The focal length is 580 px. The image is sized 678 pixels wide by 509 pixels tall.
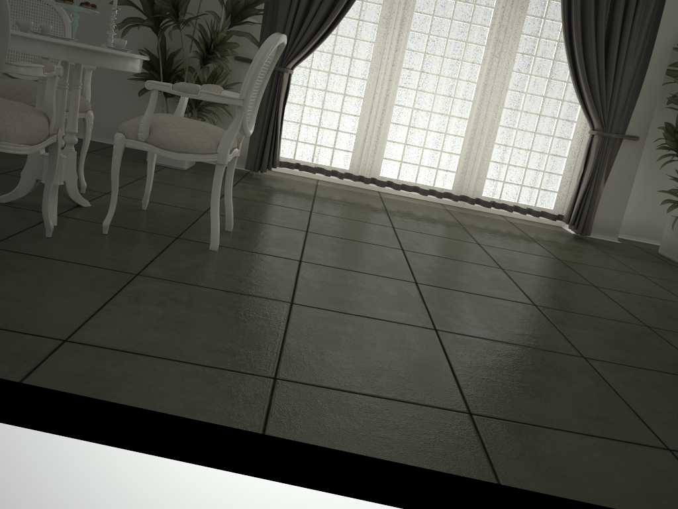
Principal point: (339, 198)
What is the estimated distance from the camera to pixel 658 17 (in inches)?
191

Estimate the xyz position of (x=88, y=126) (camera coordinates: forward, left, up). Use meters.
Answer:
(3.25, 1.39, 0.40)

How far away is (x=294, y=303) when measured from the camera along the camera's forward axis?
232 cm

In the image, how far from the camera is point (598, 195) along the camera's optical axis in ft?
16.9

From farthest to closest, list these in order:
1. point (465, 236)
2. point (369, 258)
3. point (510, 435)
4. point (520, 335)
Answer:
point (465, 236)
point (369, 258)
point (520, 335)
point (510, 435)

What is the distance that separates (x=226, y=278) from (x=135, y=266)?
1.20ft

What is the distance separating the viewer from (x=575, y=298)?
3.21 meters

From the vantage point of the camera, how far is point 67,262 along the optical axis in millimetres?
2270

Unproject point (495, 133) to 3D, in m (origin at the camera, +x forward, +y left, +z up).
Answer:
(5.21, -1.40, 0.58)

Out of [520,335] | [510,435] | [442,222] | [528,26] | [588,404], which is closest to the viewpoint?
[510,435]

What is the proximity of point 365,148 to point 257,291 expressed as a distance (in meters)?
3.01

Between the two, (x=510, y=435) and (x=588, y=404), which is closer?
(x=510, y=435)

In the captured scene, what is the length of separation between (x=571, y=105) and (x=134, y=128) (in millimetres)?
3862

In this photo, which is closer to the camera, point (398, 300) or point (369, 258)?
point (398, 300)

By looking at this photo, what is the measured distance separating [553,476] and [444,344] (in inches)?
29.2

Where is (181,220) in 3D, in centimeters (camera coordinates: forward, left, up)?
(320, 86, -12)

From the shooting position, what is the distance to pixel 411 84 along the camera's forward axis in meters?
5.13

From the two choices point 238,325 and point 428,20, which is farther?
point 428,20

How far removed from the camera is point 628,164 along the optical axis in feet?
17.3

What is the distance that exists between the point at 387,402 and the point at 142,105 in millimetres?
4193

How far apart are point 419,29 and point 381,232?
2032 millimetres

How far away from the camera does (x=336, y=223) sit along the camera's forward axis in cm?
388

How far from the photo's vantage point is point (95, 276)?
2196 millimetres
